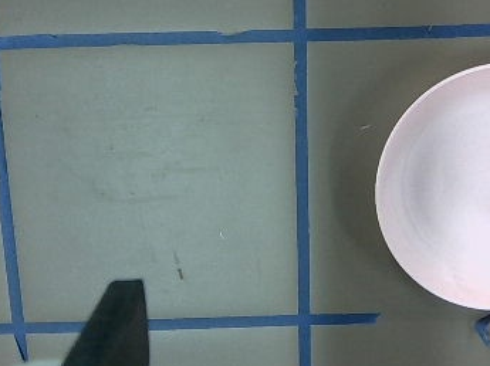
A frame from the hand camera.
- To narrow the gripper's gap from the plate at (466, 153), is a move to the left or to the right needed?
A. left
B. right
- B
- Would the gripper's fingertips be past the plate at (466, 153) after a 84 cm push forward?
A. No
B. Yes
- B
